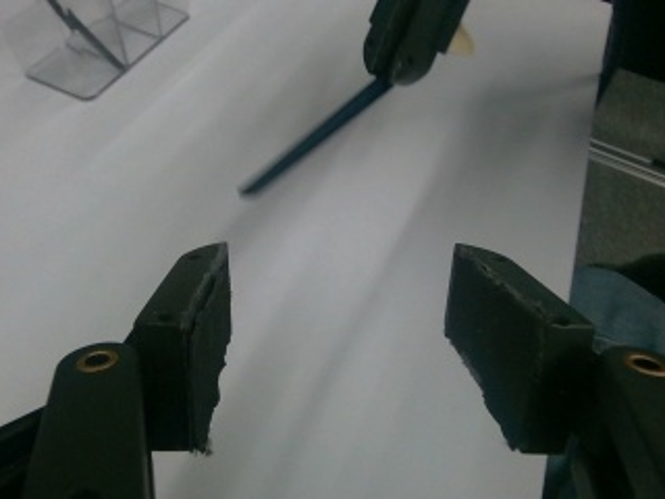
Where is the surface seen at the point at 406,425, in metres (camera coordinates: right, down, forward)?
(0.034, 0.083, 0.215)

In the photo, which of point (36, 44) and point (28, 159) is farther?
point (36, 44)

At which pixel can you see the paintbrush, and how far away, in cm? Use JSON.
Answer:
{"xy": [318, 129], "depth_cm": 17.4}

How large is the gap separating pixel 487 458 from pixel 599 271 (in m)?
0.238

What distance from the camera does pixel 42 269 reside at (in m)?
0.228

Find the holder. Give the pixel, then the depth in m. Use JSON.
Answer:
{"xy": [84, 40], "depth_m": 0.275}

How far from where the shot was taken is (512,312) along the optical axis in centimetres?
8.1

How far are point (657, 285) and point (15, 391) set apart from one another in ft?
1.517

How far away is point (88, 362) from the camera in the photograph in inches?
2.60

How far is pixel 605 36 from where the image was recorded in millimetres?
420

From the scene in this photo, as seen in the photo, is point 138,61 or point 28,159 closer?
point 28,159

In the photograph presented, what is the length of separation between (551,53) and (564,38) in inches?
1.14

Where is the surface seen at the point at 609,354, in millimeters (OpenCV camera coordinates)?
(42, 16, 71)

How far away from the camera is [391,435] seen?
211 mm

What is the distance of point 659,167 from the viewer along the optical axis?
132.7cm

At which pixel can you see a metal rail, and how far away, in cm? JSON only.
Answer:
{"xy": [659, 177], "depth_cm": 130.8}

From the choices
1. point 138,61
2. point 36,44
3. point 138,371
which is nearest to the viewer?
point 138,371

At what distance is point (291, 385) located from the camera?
217mm

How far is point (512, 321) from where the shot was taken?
81 mm

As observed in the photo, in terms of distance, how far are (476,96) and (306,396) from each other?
0.262 metres
